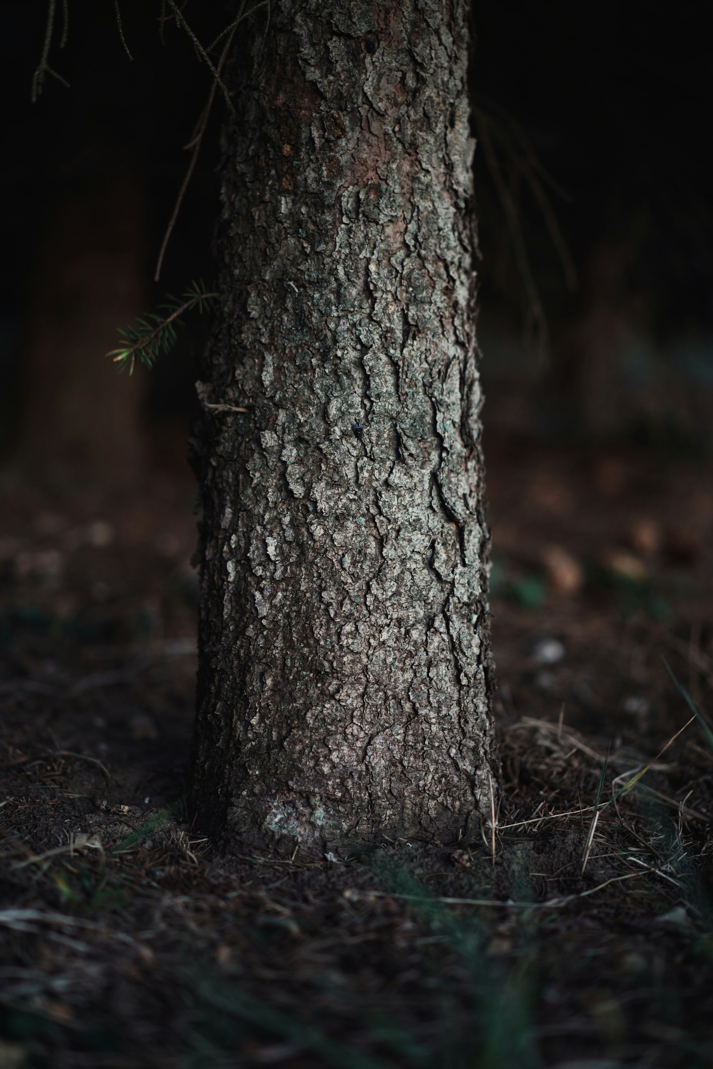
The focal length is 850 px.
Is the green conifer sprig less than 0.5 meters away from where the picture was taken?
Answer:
No.
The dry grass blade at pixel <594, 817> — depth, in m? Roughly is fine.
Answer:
0.70 meters.
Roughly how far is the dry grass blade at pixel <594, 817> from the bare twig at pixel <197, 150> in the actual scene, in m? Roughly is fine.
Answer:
0.65 meters.
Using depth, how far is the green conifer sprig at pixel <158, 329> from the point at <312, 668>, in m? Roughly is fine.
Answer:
0.31 meters.
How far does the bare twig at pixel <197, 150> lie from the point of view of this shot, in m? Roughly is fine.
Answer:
0.73 meters.
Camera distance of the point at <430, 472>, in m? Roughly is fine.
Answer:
0.70 meters.
